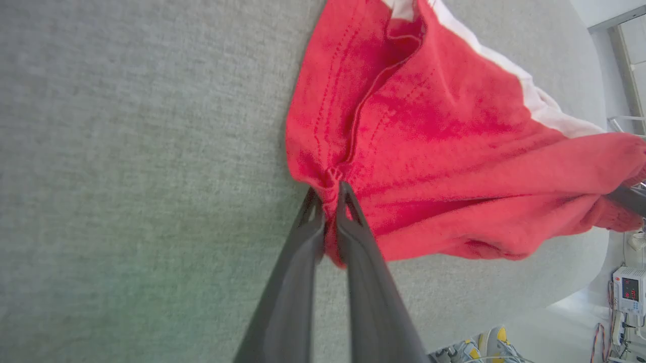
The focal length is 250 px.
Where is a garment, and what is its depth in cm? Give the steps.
Location: (481, 173)
Endpoints: (465, 27), (465, 257)
Size in pixels = 257 − 27 = 230 px
Physical size ≈ 15.0 cm
Distance = focal length × physical size / size in pixels = 250 × 15.0 / 230 = 16.3 cm
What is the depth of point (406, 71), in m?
0.121
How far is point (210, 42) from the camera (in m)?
0.090
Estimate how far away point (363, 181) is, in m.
0.124
